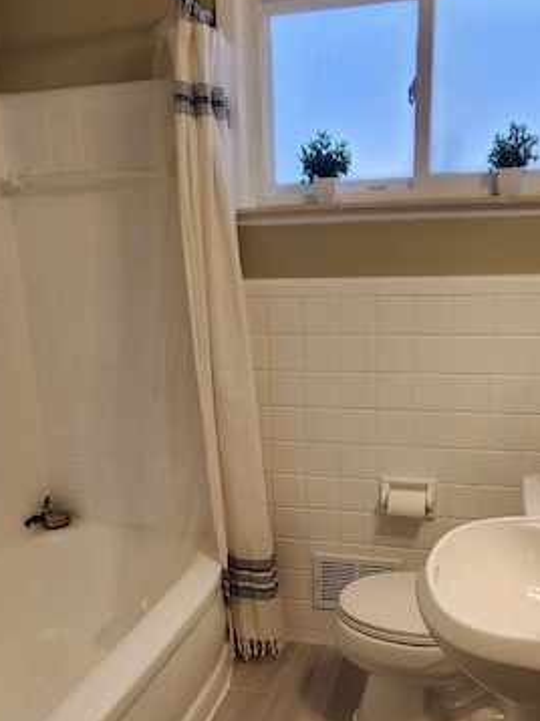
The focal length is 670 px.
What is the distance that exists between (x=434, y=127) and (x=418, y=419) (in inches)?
33.2

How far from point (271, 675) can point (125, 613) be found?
51 cm

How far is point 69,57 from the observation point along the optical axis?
228 cm

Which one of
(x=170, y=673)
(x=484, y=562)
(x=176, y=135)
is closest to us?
(x=484, y=562)

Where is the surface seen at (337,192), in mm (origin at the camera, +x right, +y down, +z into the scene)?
(209, -479, 2138)

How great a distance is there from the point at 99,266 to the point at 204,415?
0.66 meters

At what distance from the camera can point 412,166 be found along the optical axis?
211 cm

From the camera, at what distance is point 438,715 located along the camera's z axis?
5.61 ft

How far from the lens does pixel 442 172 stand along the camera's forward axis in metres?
2.07

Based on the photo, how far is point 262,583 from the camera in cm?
208

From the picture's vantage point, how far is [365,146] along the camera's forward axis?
2.15 meters

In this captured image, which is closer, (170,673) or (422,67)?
(170,673)

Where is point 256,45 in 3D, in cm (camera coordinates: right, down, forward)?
(-3, -91, 221)

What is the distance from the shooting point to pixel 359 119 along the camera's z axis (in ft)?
7.10

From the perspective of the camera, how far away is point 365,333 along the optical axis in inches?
81.8

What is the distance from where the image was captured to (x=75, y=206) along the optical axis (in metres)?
2.33

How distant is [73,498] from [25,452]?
24 cm

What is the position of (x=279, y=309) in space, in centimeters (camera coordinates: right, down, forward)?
(3, -14, 214)

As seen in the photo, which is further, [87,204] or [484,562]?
[87,204]

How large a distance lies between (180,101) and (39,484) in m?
1.36

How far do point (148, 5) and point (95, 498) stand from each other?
156 cm

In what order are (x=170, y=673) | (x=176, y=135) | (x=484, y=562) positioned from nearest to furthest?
1. (x=484, y=562)
2. (x=170, y=673)
3. (x=176, y=135)

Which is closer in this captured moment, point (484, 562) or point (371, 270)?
point (484, 562)
